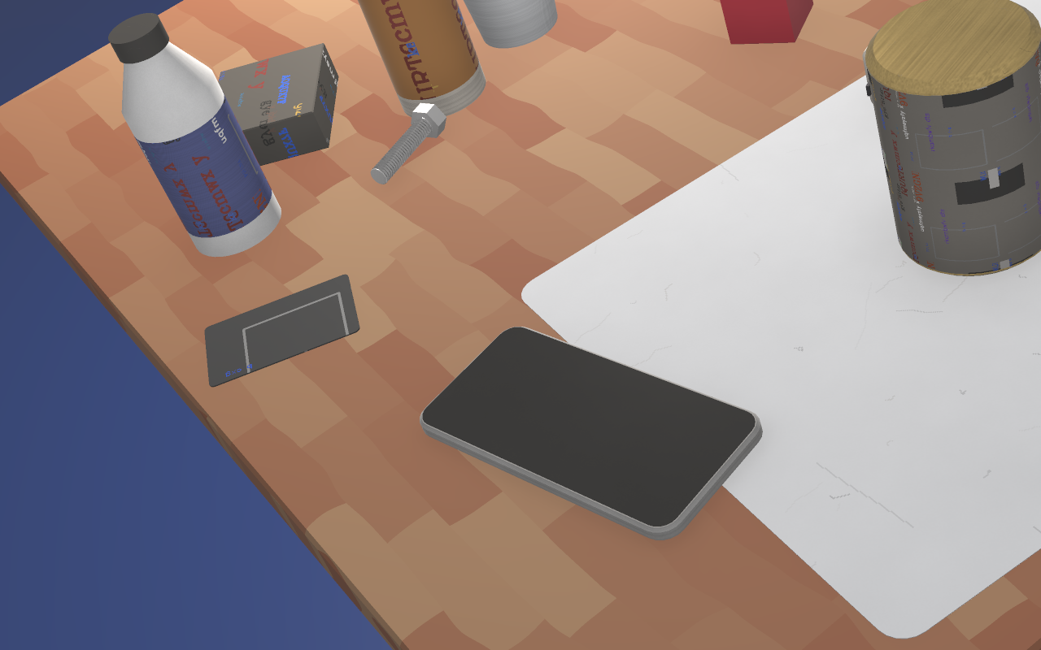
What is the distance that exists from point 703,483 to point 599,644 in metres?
0.09

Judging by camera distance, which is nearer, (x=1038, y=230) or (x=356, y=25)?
(x=1038, y=230)

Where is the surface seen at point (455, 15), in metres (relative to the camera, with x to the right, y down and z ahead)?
(-0.039, -0.187, 0.937)

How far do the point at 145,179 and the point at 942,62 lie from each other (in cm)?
55.4

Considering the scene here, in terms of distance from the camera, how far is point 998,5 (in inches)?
26.69

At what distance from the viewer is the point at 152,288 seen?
91.6 centimetres

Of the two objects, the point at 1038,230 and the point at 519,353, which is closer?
the point at 1038,230

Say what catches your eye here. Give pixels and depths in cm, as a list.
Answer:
- phone (594, 431): 70.4 cm
- card (280, 330): 84.6 cm

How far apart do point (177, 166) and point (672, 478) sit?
36.6cm

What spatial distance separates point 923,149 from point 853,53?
222mm

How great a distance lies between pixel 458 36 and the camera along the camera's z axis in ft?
3.09

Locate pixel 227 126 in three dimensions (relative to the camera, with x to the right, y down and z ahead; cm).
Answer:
(-16.6, -11.3, 88.2)

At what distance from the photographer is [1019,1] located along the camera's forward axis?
0.87 metres

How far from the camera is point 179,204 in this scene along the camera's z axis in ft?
2.95

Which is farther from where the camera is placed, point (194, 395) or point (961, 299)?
point (194, 395)

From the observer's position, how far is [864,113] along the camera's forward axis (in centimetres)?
83.6

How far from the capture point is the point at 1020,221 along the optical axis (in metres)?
0.69

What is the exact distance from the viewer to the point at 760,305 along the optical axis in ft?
2.45
